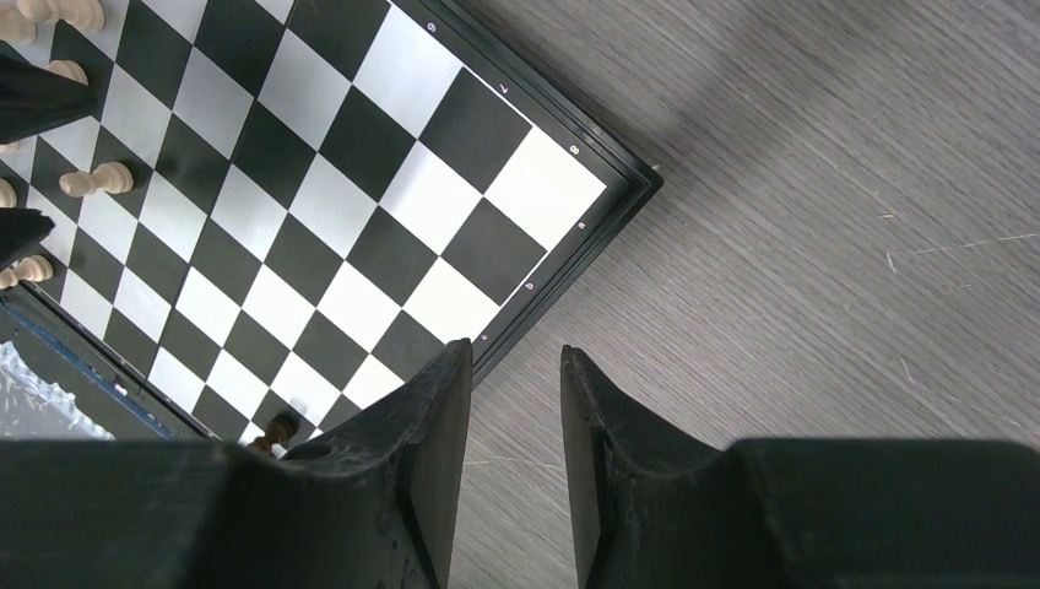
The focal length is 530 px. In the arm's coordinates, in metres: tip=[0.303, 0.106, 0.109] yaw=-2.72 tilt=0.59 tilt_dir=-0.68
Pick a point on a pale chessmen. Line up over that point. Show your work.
Pale chessmen: pixel (109, 178)
Going straight down, the gripper lands at: (570, 273)
Error right in the image ~ -0.237 m
Error up in the image ~ 0.029 m
Image right, in the arm's axes = (cos(yaw), sin(yaw)) = (cos(-2.72), sin(-2.72)) = (-0.912, -0.409)
Image up, in the arm's axes = (-sin(yaw), cos(yaw)) = (0.409, -0.912)
Move = error right * image right + error up * image up = -0.237 * (-0.912, -0.409) + 0.029 * (0.409, -0.912) = (0.228, 0.070) m
New position = tip + move = (0.303, 0.106) + (0.228, 0.070) = (0.531, 0.176) m
Length of the move = sqrt(0.228**2 + 0.070**2) = 0.239 m
Already lined up (within 0.02 m)? 0.239 >= 0.02, so no
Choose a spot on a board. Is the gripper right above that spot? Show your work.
Board: pixel (358, 215)
Going straight down, the gripper lands at: (570, 273)
Error right in the image ~ -0.099 m
Error up in the image ~ 0.017 m
Image right, in the arm's axes = (cos(yaw), sin(yaw)) = (cos(-2.72), sin(-2.72)) = (-0.912, -0.409)
Image up, in the arm's axes = (-sin(yaw), cos(yaw)) = (0.409, -0.912)
Move = error right * image right + error up * image up = -0.099 * (-0.912, -0.409) + 0.017 * (0.409, -0.912) = (0.097, 0.025) m
New position = tip + move = (0.303, 0.106) + (0.097, 0.025) = (0.400, 0.131) m
Length of the move = sqrt(0.097**2 + 0.025**2) = 0.100 m
Lined up (within 0.02 m)? 0.100 >= 0.02, so no
